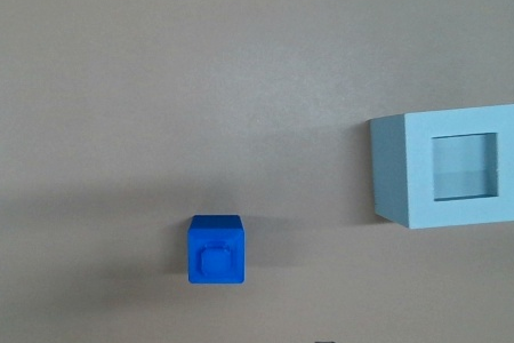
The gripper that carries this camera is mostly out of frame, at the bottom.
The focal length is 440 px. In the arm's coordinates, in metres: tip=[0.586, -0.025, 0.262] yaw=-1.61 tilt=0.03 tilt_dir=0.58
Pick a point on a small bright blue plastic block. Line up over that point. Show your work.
Small bright blue plastic block: at (216, 237)
Spot straight below the gripper: (209, 229)
Error right in the picture: about 0.005 m
Error up in the picture: about -0.005 m
Picture right, in the arm's axes = (cos(yaw), sin(yaw)) = (cos(-1.61), sin(-1.61)) = (-0.039, -0.999)
Picture up, in the arm's axes = (-sin(yaw), cos(yaw)) = (0.999, -0.039)
Move = error right * picture right + error up * picture up = 0.005 * (-0.039, -0.999) + (-0.005) * (0.999, -0.039) = (-0.005, -0.005) m
Target = tip + move = (0.586, -0.025) + (-0.005, -0.005) = (0.581, -0.030) m
Length of the move = sqrt((-0.005)^2 + (-0.005)^2) = 0.007 m
Lined up before the move (within 0.02 m)? 0.007 < 0.02, so yes
